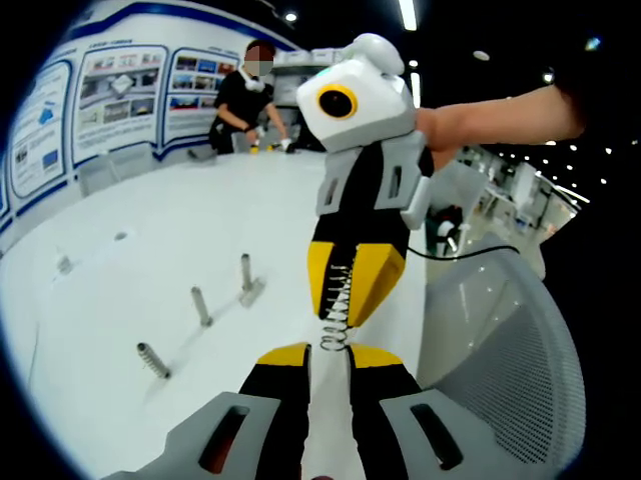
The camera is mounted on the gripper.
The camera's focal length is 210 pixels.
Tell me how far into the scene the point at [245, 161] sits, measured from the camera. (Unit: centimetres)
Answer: 102 centimetres
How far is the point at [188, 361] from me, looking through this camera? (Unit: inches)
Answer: 7 inches
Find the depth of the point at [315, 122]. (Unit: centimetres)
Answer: 13 centimetres
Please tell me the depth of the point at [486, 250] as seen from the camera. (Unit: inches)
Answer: 10 inches
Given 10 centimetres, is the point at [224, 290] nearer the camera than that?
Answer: no
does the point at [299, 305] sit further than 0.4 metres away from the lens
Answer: no
